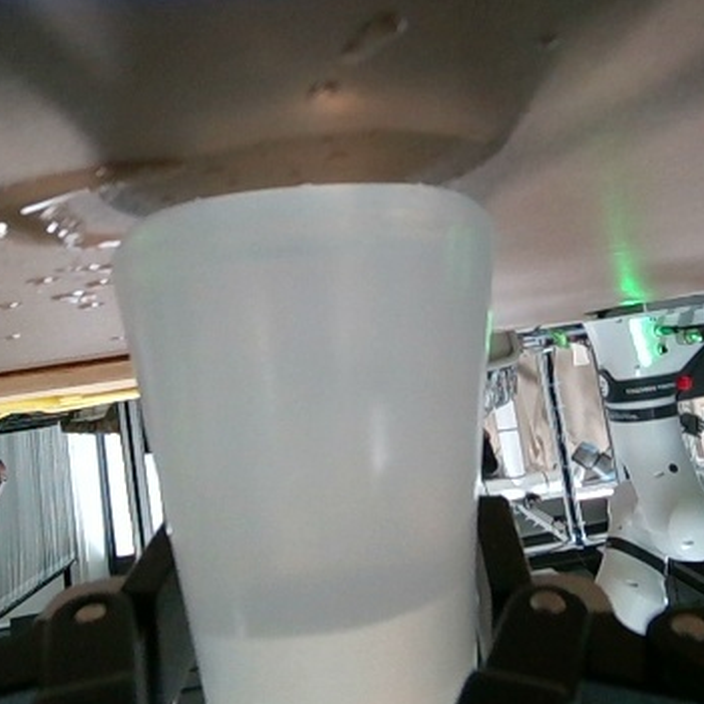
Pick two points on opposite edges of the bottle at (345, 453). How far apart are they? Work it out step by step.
Physical span: about 5.5 cm
Opposite edges: (153, 453), (476, 453)
Apparent span = 476 - 153 = 323 px
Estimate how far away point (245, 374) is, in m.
0.118
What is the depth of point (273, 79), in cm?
9.5
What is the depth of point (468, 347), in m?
0.133
